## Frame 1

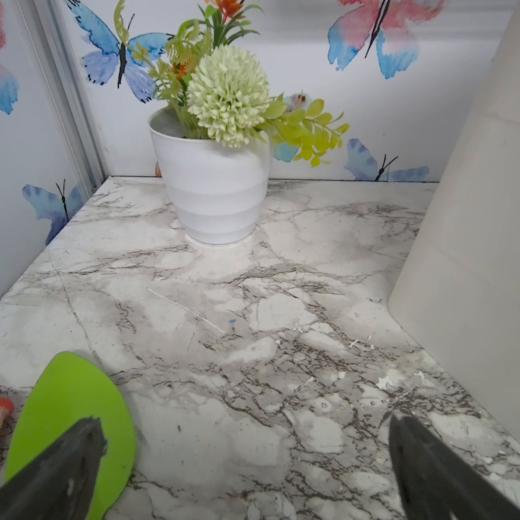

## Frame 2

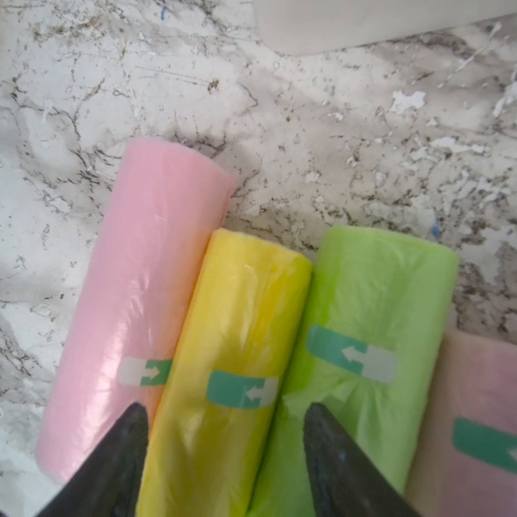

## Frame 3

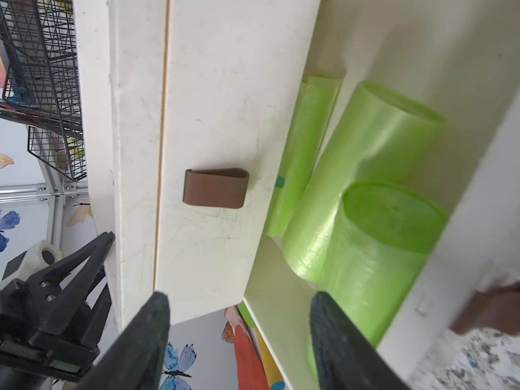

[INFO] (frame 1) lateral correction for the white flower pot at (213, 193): Left
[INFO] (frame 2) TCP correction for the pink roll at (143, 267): 1.2 inches to the left, then 1.3 inches up
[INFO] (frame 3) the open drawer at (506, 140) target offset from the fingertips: 3.2 inches to the right, then 2.3 inches up, then 0.3 inches forward
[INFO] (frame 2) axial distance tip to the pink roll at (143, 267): 1.5 inches
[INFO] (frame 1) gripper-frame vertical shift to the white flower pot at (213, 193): 0.8 inches up
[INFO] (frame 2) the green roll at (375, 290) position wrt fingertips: 2.0 inches to the right, then 1.4 inches up, then 0.8 inches forward
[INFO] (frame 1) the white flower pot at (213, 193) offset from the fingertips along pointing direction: 8.4 inches
